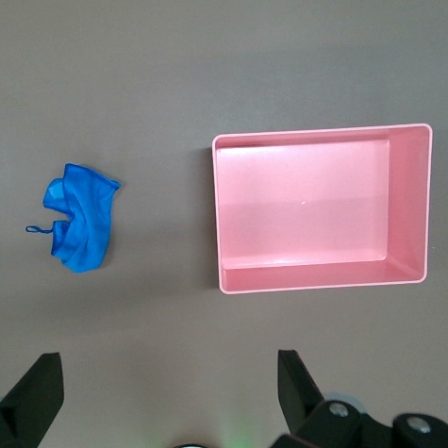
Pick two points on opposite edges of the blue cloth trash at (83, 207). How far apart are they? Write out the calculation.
Physical size ≈ 16.5 cm
Edges: (57, 257), (101, 174)
Size in the image = sqrt((101 - 57)^2 + (257 - 174)^2) = 94 px
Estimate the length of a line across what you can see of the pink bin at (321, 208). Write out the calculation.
Physical size ≈ 33.0 cm
Edges: (217, 214), (427, 203)
Size in the image = sqrt((427 - 217)^2 + (214 - 203)^2) = 210 px
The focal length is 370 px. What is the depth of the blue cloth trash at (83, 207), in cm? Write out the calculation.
Distance from the camera = focal length * physical size / size in the image = 370 * 16.5 / 94 = 64.9 cm
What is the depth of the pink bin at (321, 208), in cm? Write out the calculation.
Distance from the camera = focal length * physical size / size in the image = 370 * 33.0 / 210 = 58.1 cm
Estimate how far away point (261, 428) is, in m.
0.718
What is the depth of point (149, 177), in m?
0.639
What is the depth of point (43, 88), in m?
0.615
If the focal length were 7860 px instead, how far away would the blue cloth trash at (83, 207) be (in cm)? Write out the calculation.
Distance from the camera = focal length * physical size / size in the image = 7860 * 16.5 / 94 = 1379.7 cm
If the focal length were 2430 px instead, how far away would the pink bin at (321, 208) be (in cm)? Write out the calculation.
Distance from the camera = focal length * physical size / size in the image = 2430 * 33.0 / 210 = 381.9 cm
